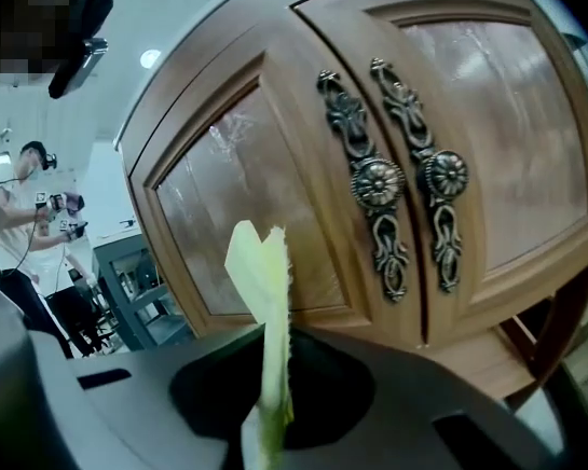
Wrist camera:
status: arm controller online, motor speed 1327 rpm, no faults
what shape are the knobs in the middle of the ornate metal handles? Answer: they're round, with a flower-like pattern.
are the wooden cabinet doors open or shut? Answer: the cabinet doors are shut.
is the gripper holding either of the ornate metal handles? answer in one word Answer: no
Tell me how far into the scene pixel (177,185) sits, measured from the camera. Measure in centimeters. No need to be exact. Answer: 14
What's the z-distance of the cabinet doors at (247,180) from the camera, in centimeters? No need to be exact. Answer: 11
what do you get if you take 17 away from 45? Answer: it's 28
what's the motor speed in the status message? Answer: 1327 rpm
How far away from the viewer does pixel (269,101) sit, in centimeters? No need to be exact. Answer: 9
